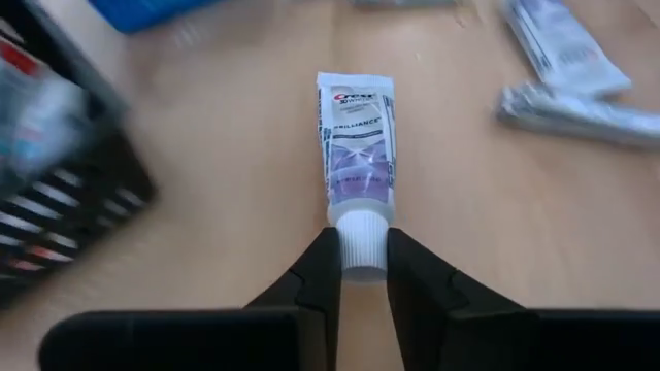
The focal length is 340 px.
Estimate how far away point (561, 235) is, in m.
0.127
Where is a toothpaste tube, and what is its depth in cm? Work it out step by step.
Position in the image: (357, 155)
Endpoints: (324, 177), (394, 176)
Size in pixels = √((394 − 324)² + (177 − 176)²) = 70 px
Actual size ≈ 2.4 cm
Depth = focal length × actual size / size in pixels = 340 × 2.4 / 70 = 11.7 cm
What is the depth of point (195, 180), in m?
0.158
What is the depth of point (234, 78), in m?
0.198
